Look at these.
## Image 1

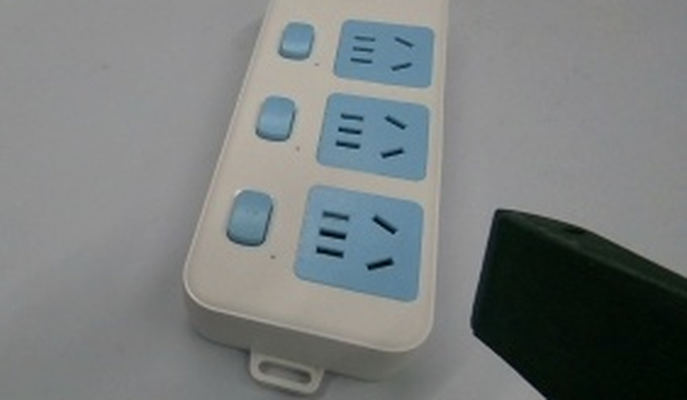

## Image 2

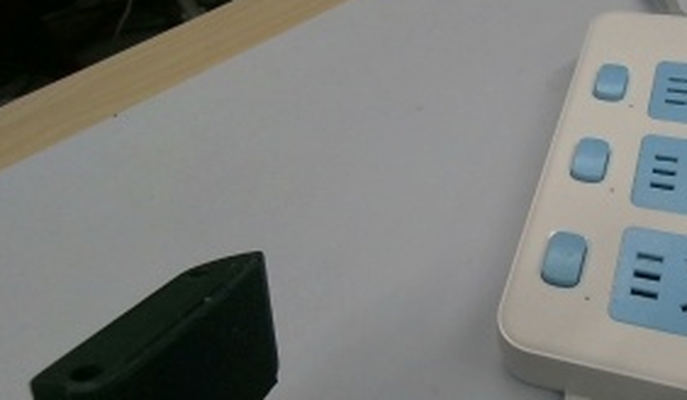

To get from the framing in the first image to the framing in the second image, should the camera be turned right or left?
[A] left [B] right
[A] left
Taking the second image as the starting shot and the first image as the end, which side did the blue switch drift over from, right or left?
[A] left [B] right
[B] right
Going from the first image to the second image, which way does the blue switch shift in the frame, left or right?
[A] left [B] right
[B] right
